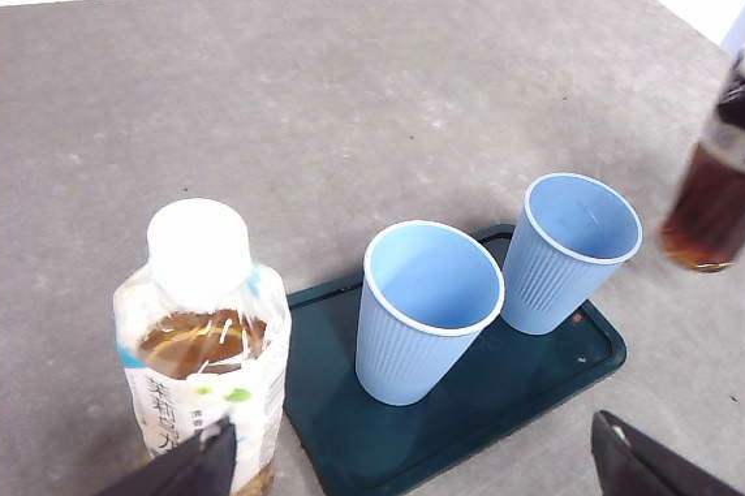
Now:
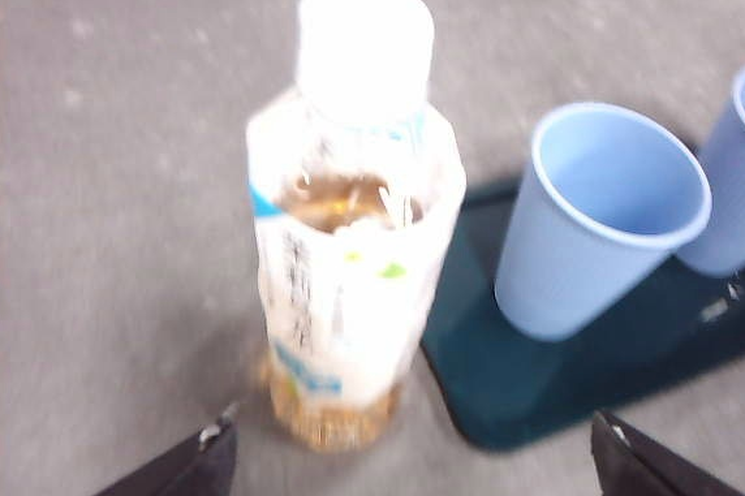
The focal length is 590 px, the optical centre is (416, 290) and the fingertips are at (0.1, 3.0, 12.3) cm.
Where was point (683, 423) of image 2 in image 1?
[515, 462]
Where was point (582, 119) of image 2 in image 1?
[403, 235]
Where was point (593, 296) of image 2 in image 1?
[431, 373]
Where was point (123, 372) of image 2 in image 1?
[14, 484]
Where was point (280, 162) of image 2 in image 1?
[140, 326]
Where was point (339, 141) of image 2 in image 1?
[186, 308]
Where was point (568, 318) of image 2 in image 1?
[414, 391]
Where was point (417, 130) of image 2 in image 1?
[250, 286]
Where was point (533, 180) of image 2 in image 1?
[367, 290]
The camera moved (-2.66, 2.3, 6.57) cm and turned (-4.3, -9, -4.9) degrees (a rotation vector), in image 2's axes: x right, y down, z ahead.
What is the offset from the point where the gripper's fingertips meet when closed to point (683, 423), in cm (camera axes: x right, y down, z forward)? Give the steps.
Same point in image 1: (515, 462)
Lens distortion: small
Corrected for the turn = (515, 462) rotated by (4.3, 9, 4.9) degrees = (597, 432)
Shift in x = 597 - 683 = -86 px
Pixels from centre = 597 - 416 = 181 px
Depth = (focal length * move right - pixels from centre * move ahead) / shift = (590 * (-2.66) - 181 * 6.57) / (-86) = (-1569.4 - 1189.17) / (-86) = -2758.57 / (-86) = 32.1 cm
Right of the camera = (x - centre x) * depth / focal length = (683 - 416) * 32.1 / 590 = 14.5 cm
Down from the camera = (y - centre y) * depth / focal length = (423 - 290) * 32.1 / 590 = 7.2 cm
From the fingertips = (right, down, depth) - fingertips = (14.5, 7.2, 32.1) - (0.1, 3.0, 12.3) = (14.4, 4.2, 19.8) cm
Between the fingers? no
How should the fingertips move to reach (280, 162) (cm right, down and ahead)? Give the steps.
Same point in image 1: (140, 326)
Lens distortion: small
Corrected for the turn = (140, 326) rotated by (4.3, 9, 4.9) degrees = (246, 262)
Shift in y = 262 - 162 = 100 px
Pixels from centre = 262 - 290 = -28 px
Depth = (focal length * move down - pixels from centre * move ahead) / shift = (590 * 2.3 - (-28) * 6.57) / 100 = (1357 - (-183.96)) / 100 = 1540.96 / 100 = 15.4 cm
Right of the camera = (x - centre x) * depth / focal length = (280 - 416) * 15.4 / 590 = -3.5 cm
Down from the camera = (y - centre y) * depth / focal length = (162 - 290) * 15.4 / 590 = -3.3 cm
From the fingertips = (right, down, depth) - fingertips = (-3.5, -3.3, 15.4) - (0.1, 3.0, 12.3) = (-3.6, -6.3, 3.1) cm
Between the fingers? no
